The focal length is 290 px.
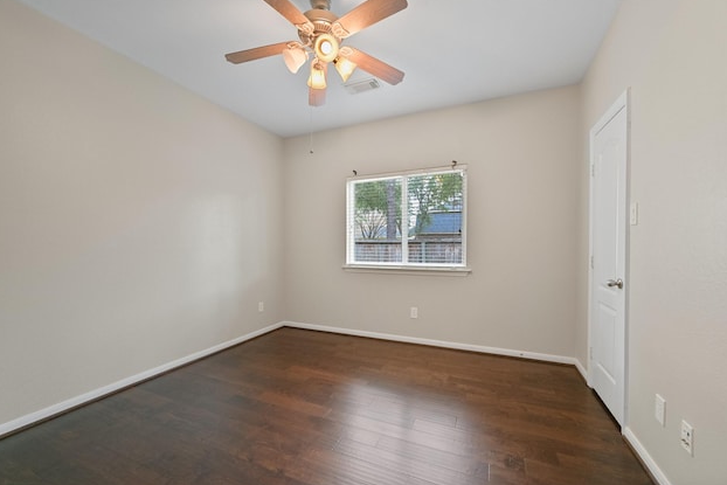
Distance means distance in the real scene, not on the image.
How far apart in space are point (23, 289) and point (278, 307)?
256 cm

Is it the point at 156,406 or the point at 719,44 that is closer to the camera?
the point at 719,44

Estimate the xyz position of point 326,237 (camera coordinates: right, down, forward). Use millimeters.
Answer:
(-512, -66, 3943)

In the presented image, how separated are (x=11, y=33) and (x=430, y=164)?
3433 mm

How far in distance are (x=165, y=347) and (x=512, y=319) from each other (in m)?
3.45

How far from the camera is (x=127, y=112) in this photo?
2.39 meters

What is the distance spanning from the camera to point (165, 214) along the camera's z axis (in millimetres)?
2684

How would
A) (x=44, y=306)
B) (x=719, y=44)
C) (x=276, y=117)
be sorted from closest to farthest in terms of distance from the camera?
(x=719, y=44) → (x=44, y=306) → (x=276, y=117)

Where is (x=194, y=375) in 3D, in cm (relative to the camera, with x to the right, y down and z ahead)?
(-156, 123, 262)

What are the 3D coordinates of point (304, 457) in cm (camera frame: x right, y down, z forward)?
(-33, 121, 161)

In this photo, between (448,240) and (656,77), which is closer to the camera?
(656,77)

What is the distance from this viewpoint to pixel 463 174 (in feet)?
10.4

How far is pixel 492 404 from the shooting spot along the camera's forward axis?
2137mm

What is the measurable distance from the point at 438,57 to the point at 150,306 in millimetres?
3325

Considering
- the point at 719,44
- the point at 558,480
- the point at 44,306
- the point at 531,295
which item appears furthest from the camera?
the point at 531,295

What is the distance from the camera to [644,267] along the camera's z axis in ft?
5.11

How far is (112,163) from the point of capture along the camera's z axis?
2294 millimetres

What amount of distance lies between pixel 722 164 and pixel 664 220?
40 centimetres

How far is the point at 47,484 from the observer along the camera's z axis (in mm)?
1424

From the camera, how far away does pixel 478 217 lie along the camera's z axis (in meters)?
3.13

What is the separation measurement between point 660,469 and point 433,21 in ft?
9.37

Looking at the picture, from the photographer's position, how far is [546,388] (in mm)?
2359

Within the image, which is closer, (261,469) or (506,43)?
(261,469)
